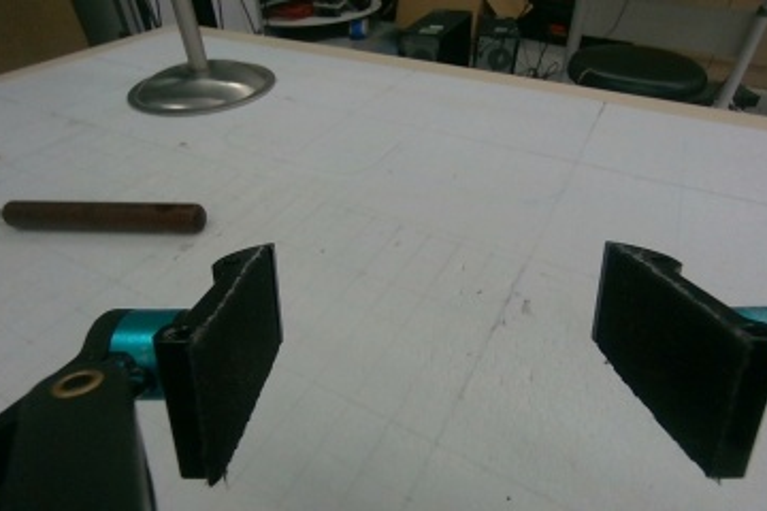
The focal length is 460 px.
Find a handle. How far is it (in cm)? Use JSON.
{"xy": [43, 216], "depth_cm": 28.4}
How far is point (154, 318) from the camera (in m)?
0.078
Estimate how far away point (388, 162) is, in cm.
35.1
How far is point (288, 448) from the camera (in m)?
0.180
